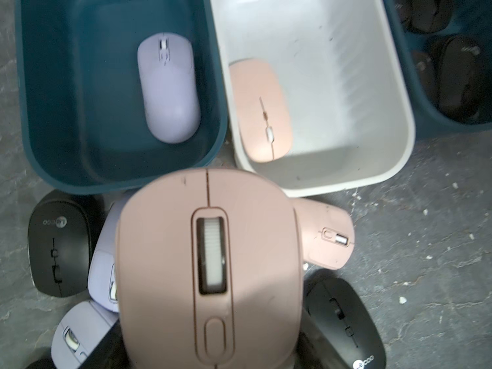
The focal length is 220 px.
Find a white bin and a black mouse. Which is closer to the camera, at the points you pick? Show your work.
White bin: pixel (326, 46), depth ≈ 26.6 cm
Black mouse: pixel (67, 217), depth ≈ 20.3 cm
Comparison: 20.3 < 26.6
Closer: black mouse
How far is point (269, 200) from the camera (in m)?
0.064
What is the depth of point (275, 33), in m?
0.267
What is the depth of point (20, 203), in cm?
23.1
